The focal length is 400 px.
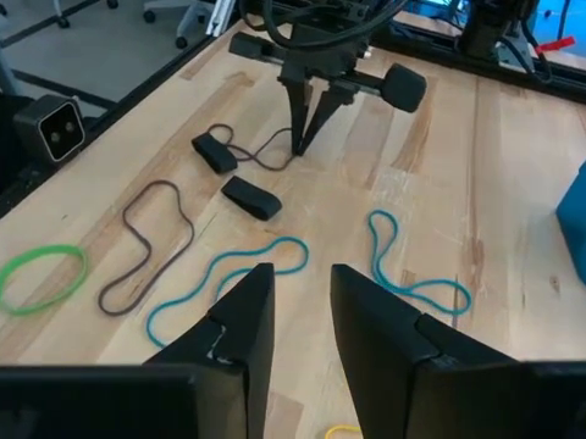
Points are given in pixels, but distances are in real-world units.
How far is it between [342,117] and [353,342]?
41.9 centimetres

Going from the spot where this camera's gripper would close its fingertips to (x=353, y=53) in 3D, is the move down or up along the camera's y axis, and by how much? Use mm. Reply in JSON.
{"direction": "up", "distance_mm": 157}

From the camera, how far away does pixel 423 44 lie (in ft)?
1.989

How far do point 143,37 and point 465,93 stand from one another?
2.227 meters

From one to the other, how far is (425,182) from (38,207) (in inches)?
14.31

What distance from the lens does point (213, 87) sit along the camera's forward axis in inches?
19.00

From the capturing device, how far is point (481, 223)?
0.388 m

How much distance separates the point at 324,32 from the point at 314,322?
0.783 ft

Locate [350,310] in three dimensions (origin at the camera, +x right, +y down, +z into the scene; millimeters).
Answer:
(13, 20, 89)

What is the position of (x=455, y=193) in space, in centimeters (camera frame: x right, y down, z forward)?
(16.5, -2.7, 41.2)

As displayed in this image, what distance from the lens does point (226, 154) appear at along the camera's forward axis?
1.240 feet

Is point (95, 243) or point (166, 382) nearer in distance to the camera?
point (166, 382)

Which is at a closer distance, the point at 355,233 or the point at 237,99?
the point at 355,233

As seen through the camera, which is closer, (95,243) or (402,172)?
(95,243)

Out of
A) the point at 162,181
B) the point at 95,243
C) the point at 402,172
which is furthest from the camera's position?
the point at 402,172

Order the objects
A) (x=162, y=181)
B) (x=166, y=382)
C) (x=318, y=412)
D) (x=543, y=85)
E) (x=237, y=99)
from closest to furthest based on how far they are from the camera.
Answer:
(x=166, y=382) → (x=318, y=412) → (x=162, y=181) → (x=237, y=99) → (x=543, y=85)

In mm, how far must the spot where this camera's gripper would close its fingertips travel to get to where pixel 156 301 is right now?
206

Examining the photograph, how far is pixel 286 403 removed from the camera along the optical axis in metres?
0.251

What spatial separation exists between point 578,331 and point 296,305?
8.80 inches

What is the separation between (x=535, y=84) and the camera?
1.931 feet

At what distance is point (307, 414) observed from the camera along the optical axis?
0.814 ft

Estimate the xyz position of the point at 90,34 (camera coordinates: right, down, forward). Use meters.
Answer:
(-1.162, -1.064, 2.210)

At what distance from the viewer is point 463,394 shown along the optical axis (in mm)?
50

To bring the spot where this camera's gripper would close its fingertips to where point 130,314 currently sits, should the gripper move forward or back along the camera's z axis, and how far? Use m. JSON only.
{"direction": "forward", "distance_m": 0.163}

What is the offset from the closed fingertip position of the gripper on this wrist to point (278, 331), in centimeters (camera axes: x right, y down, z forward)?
(-1.5, 6.1, 17.3)

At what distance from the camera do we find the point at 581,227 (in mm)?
367

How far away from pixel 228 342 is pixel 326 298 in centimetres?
24.8
